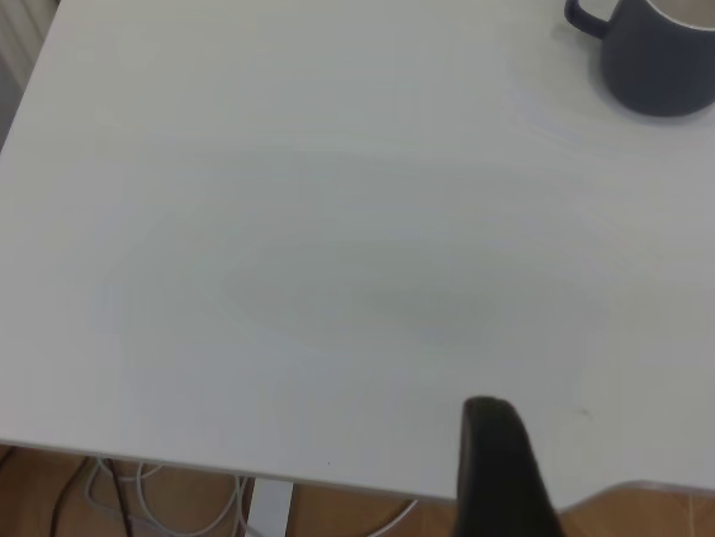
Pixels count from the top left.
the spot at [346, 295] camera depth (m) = 0.532
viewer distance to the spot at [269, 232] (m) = 0.556
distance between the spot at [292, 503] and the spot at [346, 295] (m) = 1.166
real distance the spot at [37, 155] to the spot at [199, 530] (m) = 1.207
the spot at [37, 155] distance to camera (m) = 0.594
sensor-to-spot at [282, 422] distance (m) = 0.495
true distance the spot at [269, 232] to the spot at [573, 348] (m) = 0.223
